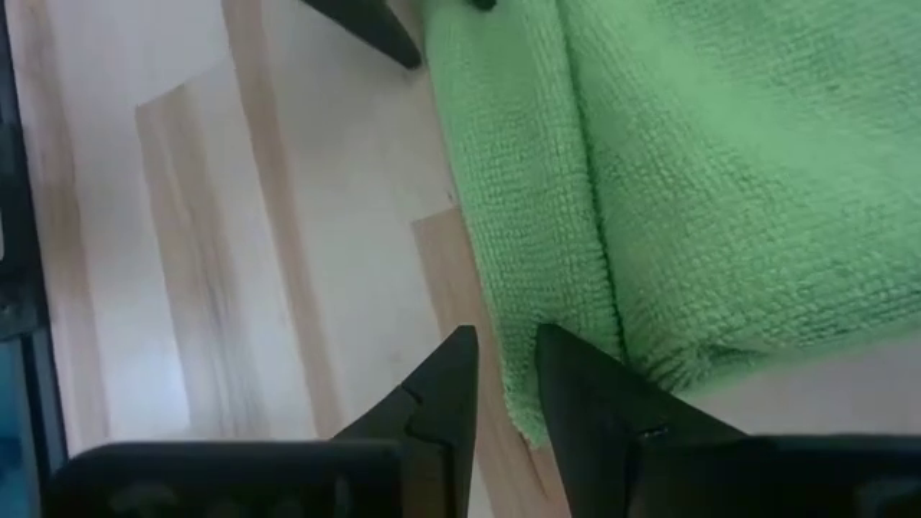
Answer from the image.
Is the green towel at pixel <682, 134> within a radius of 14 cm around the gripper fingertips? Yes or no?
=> yes
